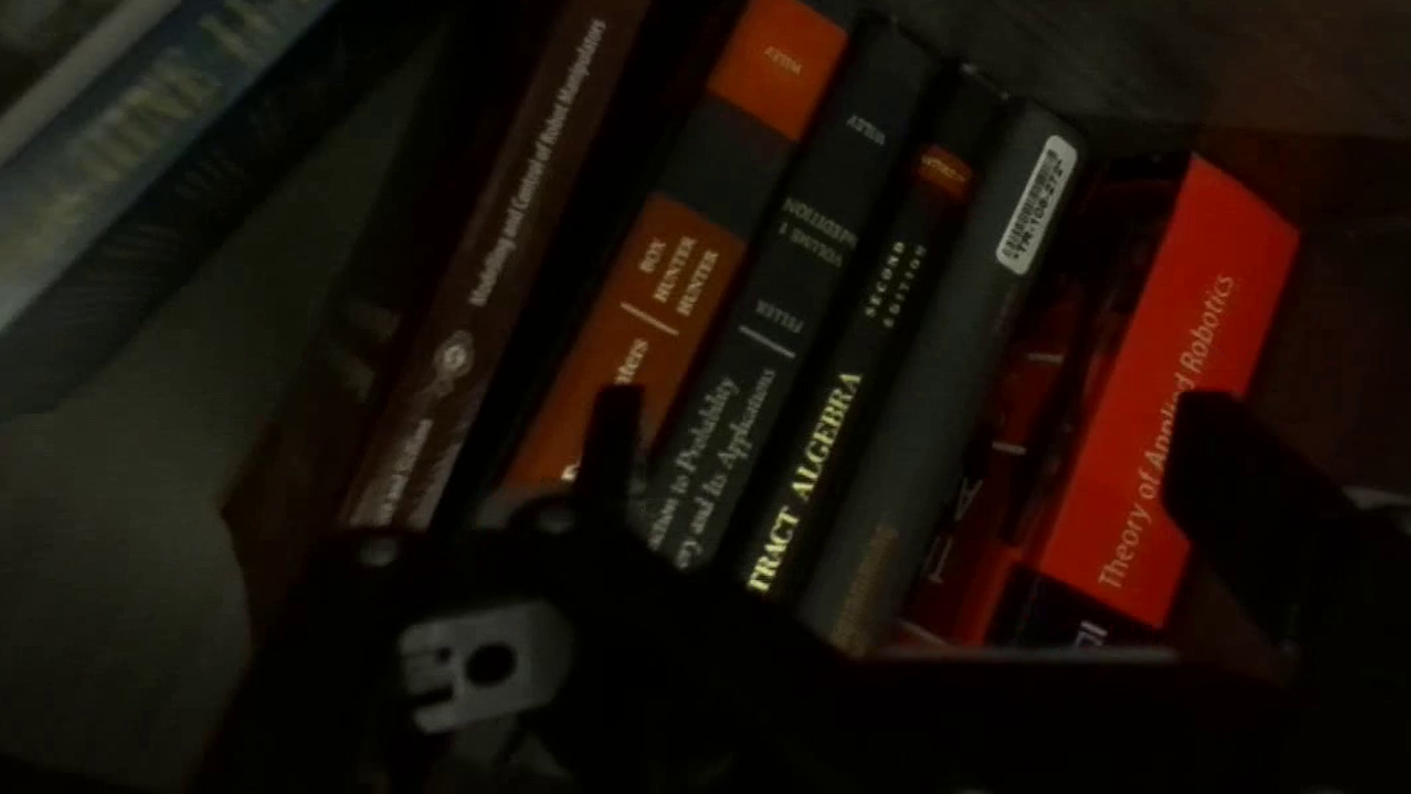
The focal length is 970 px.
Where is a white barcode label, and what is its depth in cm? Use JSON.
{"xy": [1026, 230], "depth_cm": 29.2}
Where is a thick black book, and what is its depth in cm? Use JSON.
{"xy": [908, 465], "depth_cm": 27.9}
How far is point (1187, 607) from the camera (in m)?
0.280
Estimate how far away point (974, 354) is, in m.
0.286
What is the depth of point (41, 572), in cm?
33.8
